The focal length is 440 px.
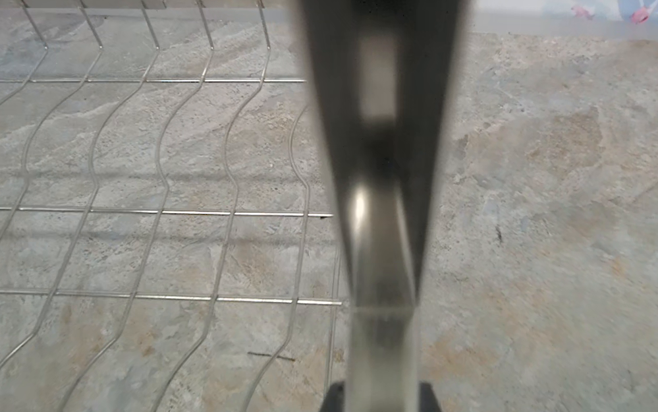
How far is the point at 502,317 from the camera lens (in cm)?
22.2

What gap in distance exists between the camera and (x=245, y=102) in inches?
11.85

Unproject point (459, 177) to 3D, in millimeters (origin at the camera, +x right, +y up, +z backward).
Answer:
(79, 17, -261)

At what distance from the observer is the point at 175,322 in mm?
244

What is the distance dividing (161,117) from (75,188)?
6.4 cm

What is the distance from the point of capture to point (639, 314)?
213 mm

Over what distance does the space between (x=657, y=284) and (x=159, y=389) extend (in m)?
0.25

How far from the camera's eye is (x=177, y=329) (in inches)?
9.51

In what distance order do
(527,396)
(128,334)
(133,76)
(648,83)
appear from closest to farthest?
(527,396) < (128,334) < (648,83) < (133,76)

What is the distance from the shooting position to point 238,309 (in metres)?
0.24

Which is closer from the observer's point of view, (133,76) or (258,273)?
(258,273)

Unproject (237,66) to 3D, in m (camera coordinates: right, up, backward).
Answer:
(-0.066, 0.096, -0.323)

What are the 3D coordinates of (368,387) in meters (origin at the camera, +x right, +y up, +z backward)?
(0.007, -0.027, -0.074)

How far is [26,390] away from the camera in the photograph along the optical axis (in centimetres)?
23.9

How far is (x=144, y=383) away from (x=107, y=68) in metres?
0.21

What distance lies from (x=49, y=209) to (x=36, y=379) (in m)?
0.09

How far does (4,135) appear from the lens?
315mm

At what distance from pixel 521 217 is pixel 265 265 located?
0.14m

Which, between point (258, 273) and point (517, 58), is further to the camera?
point (517, 58)

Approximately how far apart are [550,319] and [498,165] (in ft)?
0.29

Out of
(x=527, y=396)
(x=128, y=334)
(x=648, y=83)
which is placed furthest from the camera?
(x=648, y=83)

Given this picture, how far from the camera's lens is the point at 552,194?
0.25m
